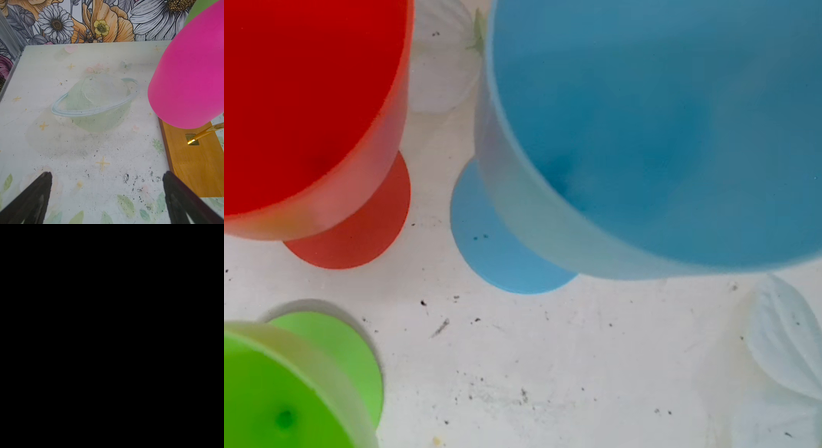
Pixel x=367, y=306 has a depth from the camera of 9.7 in.
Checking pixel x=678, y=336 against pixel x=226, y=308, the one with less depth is pixel x=226, y=308.
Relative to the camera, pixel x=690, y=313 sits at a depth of 11.1 in.
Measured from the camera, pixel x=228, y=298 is 9.1 in away.
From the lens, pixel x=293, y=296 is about 9.4 in away.
